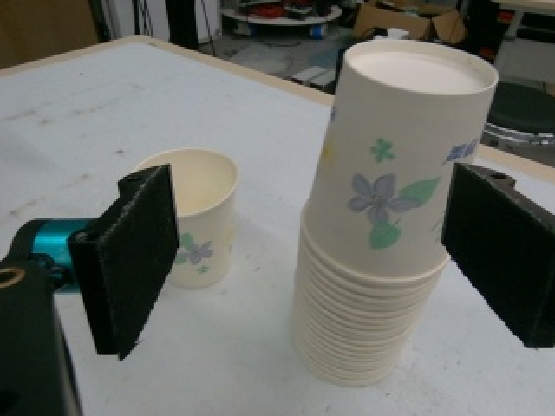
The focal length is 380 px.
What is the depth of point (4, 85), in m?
0.526
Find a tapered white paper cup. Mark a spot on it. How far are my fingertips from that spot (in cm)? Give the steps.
Where the fingertips would meet: pixel (310, 229), depth ≈ 11.2 cm
Tapered white paper cup: pixel (417, 85), depth ≈ 12.8 cm
Forward = object depth − fingertip depth = 12.8 − 11.2 = 1.6 cm
Right of the fingertips ≈ 3.8 cm
Down from the fingertips ≈ -4.8 cm
Distance = √(forward² + right² + down²) = √(1.6² + 3.8² + (-4.8)²) = 6.3 cm
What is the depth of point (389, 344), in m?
0.195
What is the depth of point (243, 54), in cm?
247.7
